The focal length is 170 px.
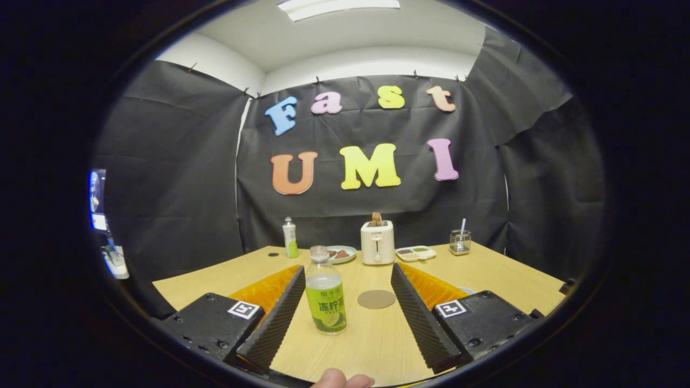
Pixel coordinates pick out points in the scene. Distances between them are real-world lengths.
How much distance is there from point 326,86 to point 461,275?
4.808 feet

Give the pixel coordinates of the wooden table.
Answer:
[372, 345]

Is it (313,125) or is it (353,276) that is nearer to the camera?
(353,276)

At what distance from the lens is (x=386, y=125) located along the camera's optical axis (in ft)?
3.096

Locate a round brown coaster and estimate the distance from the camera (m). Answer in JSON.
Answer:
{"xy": [375, 298], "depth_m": 0.345}

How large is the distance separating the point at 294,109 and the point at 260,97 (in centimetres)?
47.6

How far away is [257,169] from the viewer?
3.277ft

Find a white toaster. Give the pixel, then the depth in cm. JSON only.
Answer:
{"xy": [377, 242], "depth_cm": 60.3}

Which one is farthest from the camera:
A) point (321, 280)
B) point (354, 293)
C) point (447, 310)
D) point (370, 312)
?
point (354, 293)

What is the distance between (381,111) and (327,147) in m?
0.435

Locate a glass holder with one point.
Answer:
(460,242)

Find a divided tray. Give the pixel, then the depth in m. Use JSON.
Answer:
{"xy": [415, 253], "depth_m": 0.645}

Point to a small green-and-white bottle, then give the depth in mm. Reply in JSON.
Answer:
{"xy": [290, 238], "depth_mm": 727}

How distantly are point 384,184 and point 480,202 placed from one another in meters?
0.625

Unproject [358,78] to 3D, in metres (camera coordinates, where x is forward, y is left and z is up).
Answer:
(0.989, -0.061, 1.011)

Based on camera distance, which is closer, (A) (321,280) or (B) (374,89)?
(A) (321,280)

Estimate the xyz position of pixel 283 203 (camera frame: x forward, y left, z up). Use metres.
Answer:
(0.978, 0.395, -0.038)

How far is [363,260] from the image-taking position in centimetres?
62.3

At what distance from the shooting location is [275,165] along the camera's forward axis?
1.004 meters

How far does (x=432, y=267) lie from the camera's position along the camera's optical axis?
0.506m

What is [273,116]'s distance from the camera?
3.425 feet

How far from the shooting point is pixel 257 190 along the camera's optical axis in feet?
3.181

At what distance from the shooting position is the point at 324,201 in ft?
3.135
